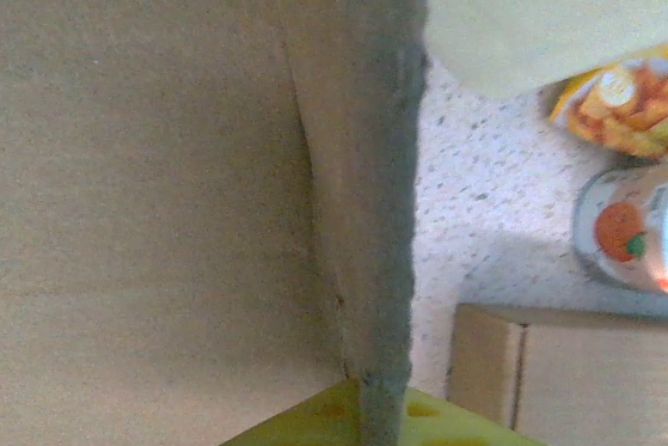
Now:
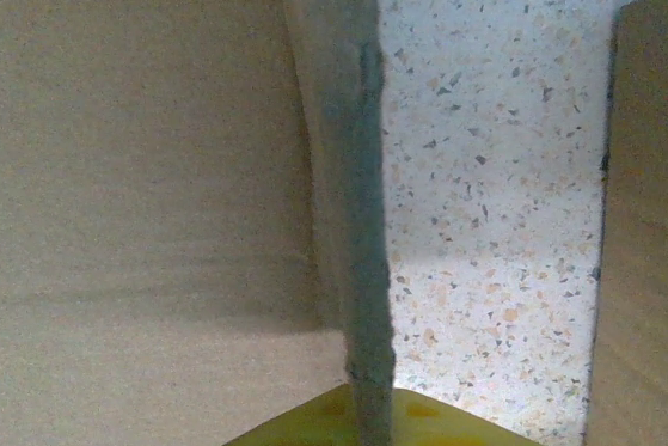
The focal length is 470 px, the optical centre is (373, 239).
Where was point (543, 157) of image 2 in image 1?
[420, 366]
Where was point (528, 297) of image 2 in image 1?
hidden
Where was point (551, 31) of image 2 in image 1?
[428, 309]
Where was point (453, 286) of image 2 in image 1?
hidden
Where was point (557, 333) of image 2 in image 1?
out of view
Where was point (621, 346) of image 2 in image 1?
out of view
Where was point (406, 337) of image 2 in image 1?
out of view
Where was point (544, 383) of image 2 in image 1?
out of view
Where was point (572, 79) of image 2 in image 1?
[436, 331]
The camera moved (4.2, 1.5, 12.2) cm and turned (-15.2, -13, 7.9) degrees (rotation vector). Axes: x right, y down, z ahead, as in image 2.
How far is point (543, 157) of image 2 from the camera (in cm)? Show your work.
Match in image 1: (420, 366)
Lens distortion: small
With the camera's turn undone = (420, 366) rotated by (15.2, 13, -7.9) degrees = (538, 226)
Shift in y = 226 - 157 = 69 px
Pixels from centre = 226 - 239 = -13 px
Depth = (focal length * move down - pixels from centre * move ahead) / shift = (470 * 1.5 - (-13) * 12.2) / 69 = (705 - (-158.6)) / 69 = 863.6 / 69 = 12.5 cm
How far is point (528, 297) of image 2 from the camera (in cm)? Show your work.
Match in image 1: hidden, so can't triangulate
Depth by eye: about 13.2 cm
